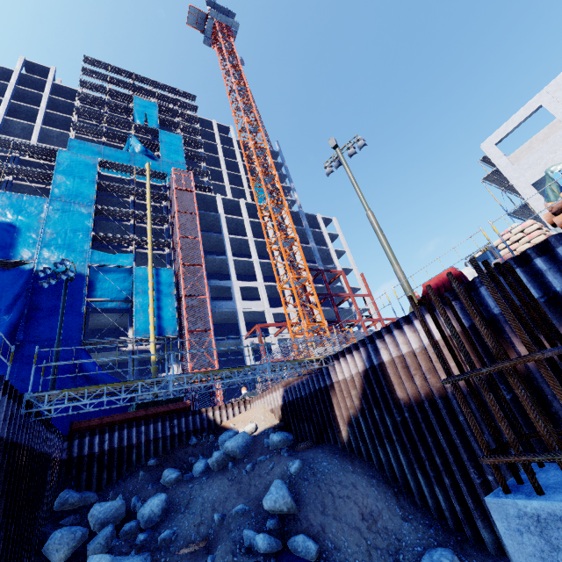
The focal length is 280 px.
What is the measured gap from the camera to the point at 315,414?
49.9ft

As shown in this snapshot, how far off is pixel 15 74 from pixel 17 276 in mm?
40940

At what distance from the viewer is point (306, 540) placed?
9.23 m

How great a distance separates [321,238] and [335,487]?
46860 millimetres

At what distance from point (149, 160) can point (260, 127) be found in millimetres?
18837

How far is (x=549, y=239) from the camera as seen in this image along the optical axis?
7.20 metres

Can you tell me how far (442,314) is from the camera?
1.70m

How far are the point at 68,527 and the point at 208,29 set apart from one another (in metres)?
70.4

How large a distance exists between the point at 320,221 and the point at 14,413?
5066 cm

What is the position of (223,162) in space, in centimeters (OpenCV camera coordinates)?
(-1145, -2369, 5594)

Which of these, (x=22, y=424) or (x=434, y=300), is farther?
(x=22, y=424)

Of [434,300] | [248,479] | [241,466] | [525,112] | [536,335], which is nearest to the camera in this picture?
[536,335]

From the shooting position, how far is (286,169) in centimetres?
6531

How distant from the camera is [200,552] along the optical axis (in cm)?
1060

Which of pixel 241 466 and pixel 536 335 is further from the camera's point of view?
pixel 241 466

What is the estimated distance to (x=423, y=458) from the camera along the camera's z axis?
985 centimetres

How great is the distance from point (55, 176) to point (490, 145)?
41497 millimetres

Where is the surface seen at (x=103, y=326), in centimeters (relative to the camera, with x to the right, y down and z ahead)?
(-1930, 491, 3050)

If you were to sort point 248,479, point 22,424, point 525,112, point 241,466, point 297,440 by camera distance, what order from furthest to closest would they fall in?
point 525,112
point 297,440
point 241,466
point 248,479
point 22,424

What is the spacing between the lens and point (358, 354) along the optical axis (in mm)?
12742

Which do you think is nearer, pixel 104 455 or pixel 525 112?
pixel 104 455

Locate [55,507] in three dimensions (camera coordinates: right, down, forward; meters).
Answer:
(-11.13, 11.21, 13.88)

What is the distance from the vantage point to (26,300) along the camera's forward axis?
23828 mm
